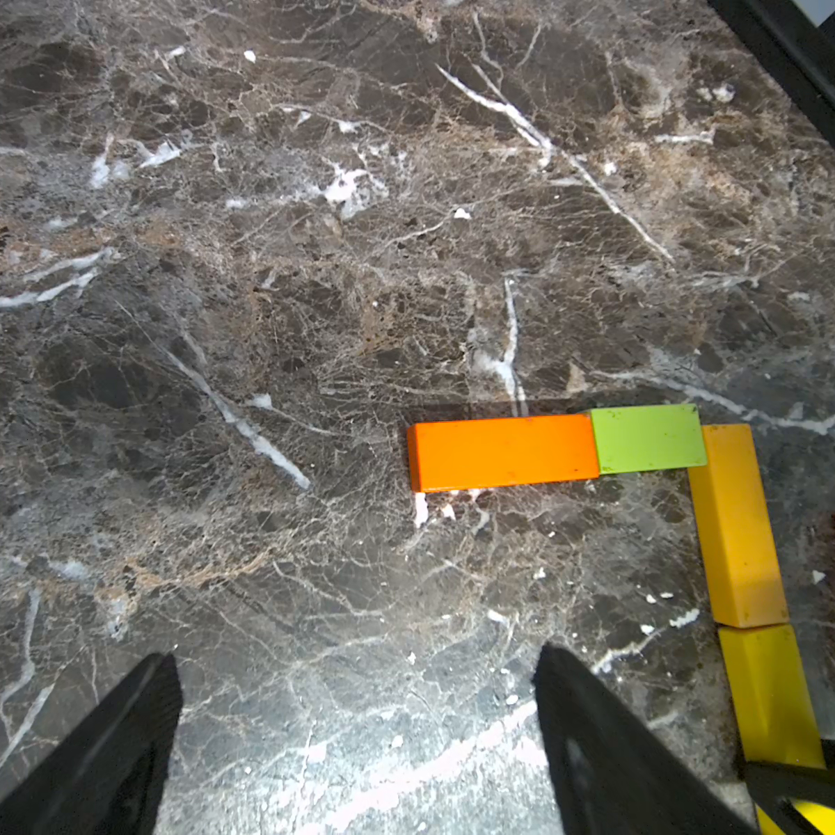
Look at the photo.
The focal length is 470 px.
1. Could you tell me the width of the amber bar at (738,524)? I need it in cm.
3.4 cm
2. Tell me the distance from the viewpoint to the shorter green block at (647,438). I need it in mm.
228 mm
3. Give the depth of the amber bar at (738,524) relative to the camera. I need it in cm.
22.9 cm
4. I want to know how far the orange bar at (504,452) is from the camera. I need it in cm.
21.5 cm
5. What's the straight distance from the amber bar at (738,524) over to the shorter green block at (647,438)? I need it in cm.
6.0 cm
